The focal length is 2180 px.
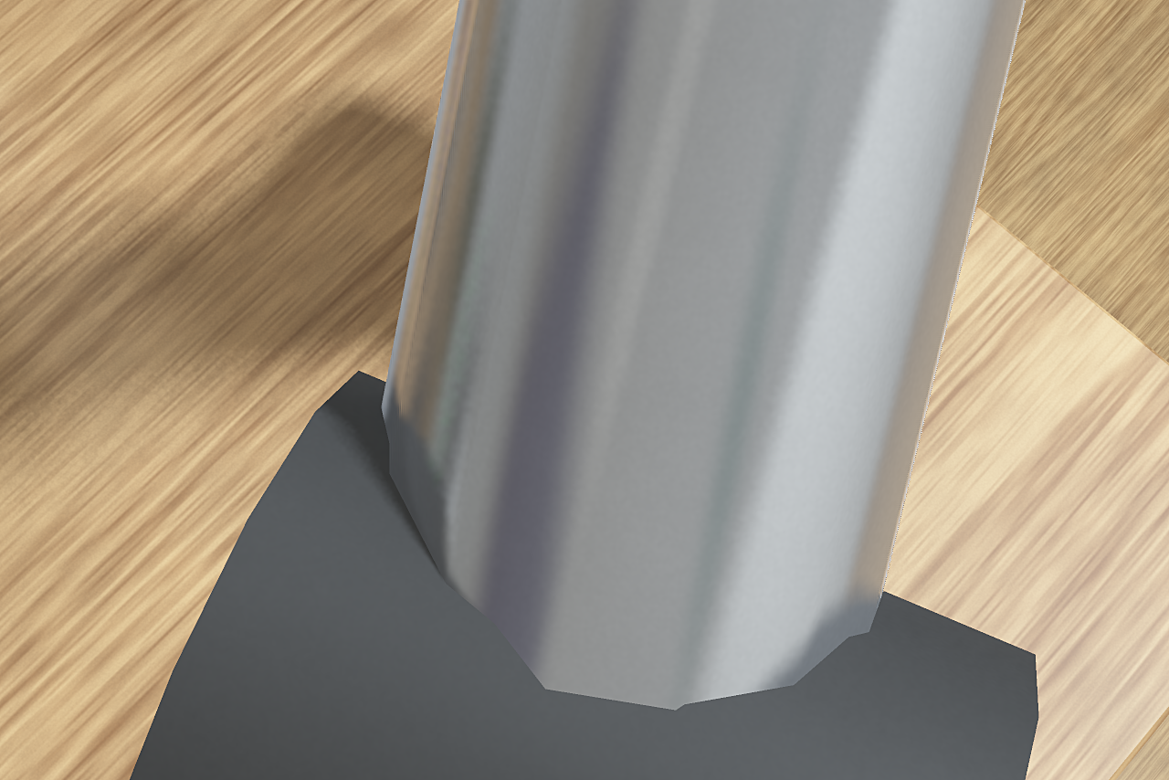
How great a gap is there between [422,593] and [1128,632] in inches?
21.79

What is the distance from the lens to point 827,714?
233 mm

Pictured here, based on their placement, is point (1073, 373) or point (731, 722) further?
point (1073, 373)

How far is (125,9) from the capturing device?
792 millimetres

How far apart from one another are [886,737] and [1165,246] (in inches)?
61.28

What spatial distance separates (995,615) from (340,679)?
1.777 feet

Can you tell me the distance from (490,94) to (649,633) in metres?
0.059

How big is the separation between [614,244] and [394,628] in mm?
47

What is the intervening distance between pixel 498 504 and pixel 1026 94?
1.591 m

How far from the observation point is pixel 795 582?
23.1 centimetres

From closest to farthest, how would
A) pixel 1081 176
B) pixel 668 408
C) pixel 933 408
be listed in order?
1. pixel 668 408
2. pixel 933 408
3. pixel 1081 176

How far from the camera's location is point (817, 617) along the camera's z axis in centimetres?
23.4

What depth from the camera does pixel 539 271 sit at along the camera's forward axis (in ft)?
0.736

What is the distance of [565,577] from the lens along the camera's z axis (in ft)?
0.742

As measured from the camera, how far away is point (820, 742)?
0.230 metres

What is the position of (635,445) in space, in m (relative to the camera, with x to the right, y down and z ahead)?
(0.005, 0.006, 0.223)

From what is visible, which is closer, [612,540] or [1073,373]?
[612,540]

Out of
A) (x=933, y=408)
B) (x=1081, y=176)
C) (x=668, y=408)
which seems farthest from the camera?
(x=1081, y=176)

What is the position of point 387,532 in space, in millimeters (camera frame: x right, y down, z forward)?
(-21, 15, 235)

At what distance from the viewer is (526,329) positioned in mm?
226

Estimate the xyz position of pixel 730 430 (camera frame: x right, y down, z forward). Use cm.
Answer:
(1.5, 0.4, 22.3)

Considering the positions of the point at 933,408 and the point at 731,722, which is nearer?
the point at 731,722

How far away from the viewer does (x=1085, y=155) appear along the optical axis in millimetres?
1743
